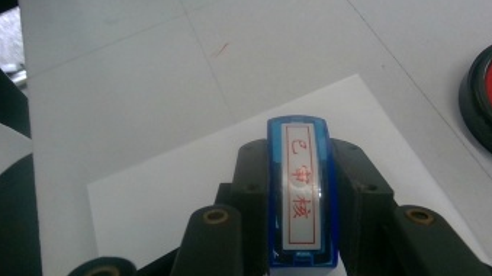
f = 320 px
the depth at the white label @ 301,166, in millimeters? ~86 mm
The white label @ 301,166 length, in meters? ~0.035 m
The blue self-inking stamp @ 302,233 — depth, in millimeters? ~83 mm
